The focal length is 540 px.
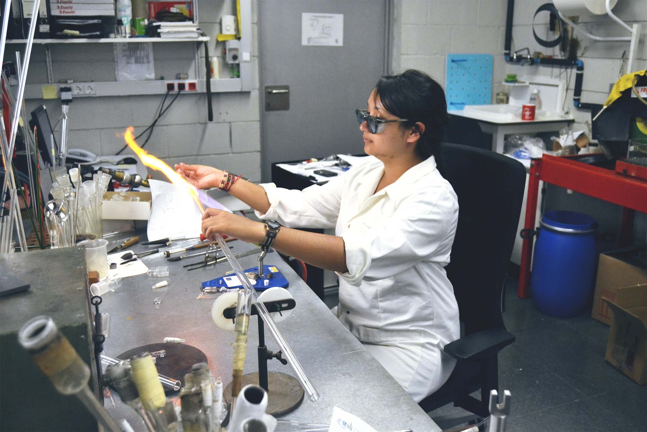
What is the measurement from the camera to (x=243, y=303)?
85cm

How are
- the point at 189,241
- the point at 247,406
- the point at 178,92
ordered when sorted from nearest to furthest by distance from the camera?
the point at 247,406
the point at 189,241
the point at 178,92

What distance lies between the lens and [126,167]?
276 cm

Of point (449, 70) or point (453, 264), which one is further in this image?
point (449, 70)

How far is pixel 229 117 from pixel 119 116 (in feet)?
2.34

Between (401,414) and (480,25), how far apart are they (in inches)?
154

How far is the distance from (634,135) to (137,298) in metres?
2.53

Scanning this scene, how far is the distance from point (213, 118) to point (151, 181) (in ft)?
4.92

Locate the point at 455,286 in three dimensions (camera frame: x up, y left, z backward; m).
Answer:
(-0.22, -0.41, -1.68)

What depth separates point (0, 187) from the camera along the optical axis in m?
1.84

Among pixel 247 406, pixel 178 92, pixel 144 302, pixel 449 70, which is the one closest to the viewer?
pixel 247 406

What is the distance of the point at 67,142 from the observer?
333 cm

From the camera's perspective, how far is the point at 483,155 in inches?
62.5

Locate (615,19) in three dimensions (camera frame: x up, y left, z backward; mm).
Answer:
(1150, -1709, -3143)

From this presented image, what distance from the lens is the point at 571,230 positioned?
295 centimetres

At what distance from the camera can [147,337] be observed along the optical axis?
129 centimetres

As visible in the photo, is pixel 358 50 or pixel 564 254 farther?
pixel 358 50

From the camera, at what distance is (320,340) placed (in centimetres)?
129

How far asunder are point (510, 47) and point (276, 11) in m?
1.92

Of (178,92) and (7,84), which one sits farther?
(178,92)

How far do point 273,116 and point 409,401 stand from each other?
310 cm

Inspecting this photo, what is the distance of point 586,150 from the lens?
10.8ft

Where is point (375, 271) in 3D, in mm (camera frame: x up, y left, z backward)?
(-141, -133, -1377)
